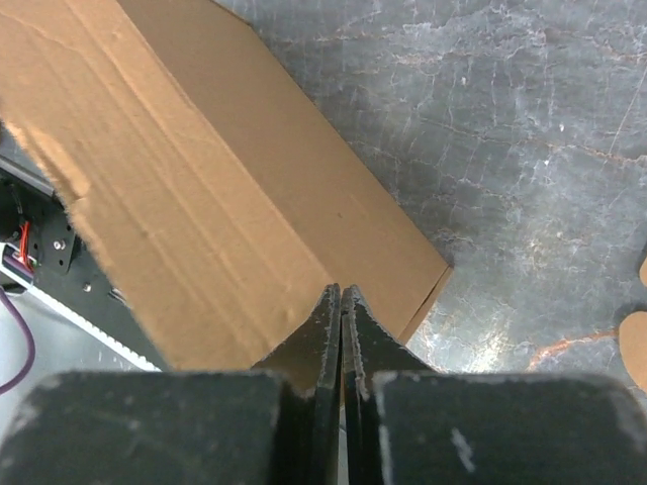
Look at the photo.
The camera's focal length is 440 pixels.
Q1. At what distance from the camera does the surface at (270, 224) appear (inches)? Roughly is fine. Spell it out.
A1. Seven inches.

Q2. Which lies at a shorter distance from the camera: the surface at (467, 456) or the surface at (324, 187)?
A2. The surface at (467, 456).

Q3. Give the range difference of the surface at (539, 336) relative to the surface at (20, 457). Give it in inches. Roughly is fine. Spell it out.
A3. Eleven inches.

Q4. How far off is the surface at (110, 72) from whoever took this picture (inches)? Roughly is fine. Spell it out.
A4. Seven inches.

